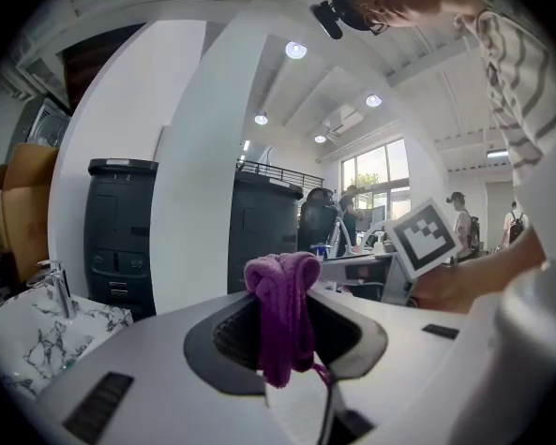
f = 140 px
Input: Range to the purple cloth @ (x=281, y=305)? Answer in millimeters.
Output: approx. 84 mm
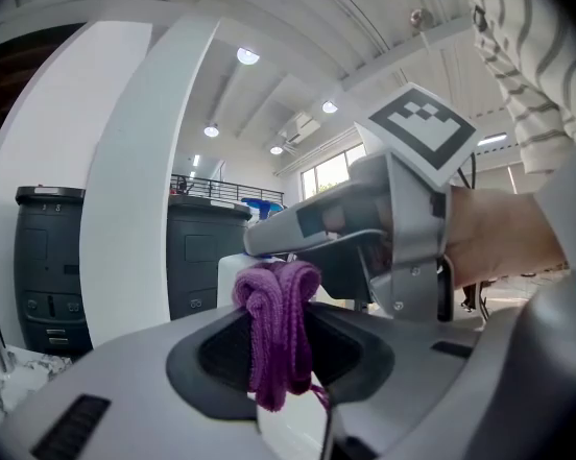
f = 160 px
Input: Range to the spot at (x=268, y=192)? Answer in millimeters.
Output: approx. 7003 mm
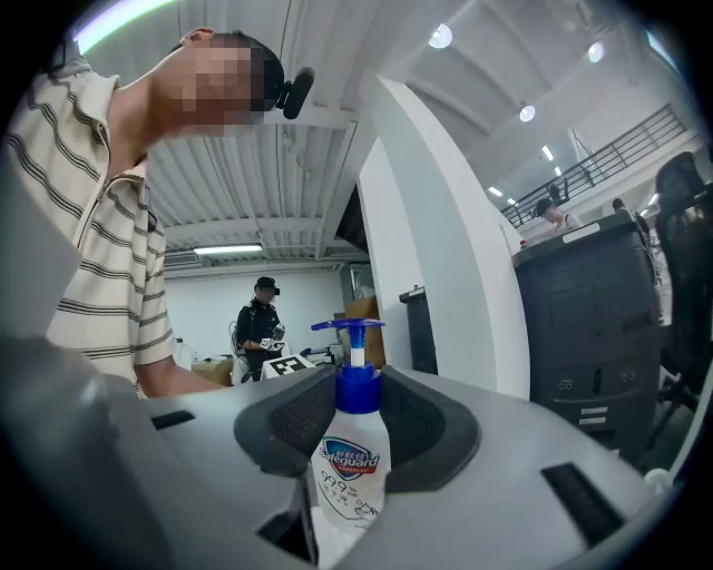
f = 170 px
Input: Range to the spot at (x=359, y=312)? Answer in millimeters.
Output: approx. 1415 mm
